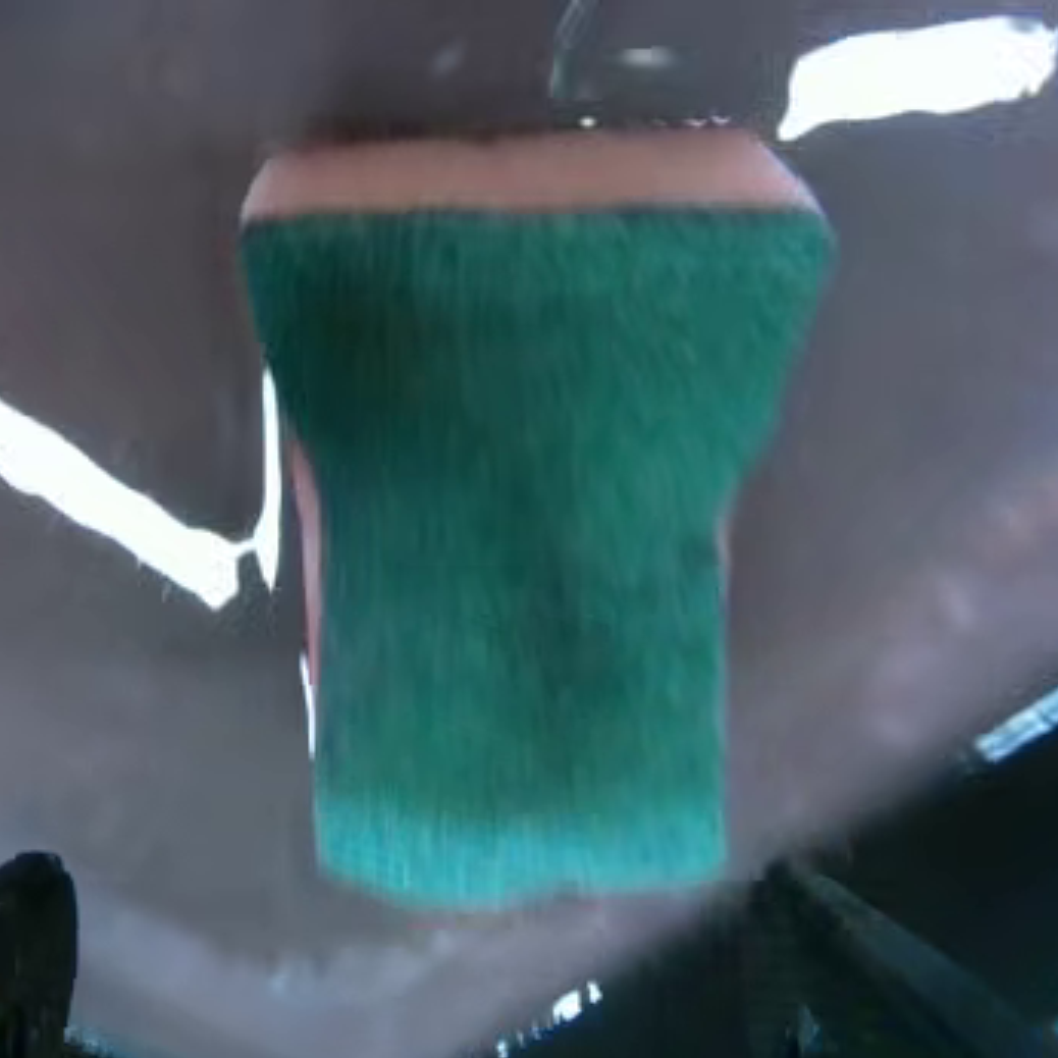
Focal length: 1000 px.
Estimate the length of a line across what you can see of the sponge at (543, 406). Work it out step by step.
Real span ≈ 9.1 cm
Endpoints: (530, 138), (568, 895)
Apparent span = √((568 − 530)² + (895 − 138)²) = 758 px
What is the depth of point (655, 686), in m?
0.12
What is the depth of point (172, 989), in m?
0.19
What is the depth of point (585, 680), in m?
0.12
